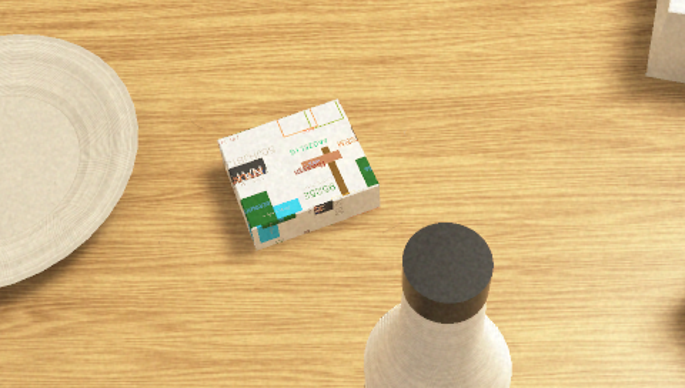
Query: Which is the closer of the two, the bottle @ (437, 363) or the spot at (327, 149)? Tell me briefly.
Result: It looks like the bottle @ (437, 363) is nearer.
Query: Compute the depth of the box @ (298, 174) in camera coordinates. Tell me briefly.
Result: Depth: 59.2 cm.
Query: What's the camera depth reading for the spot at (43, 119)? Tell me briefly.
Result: Its depth is about 65.1 cm.
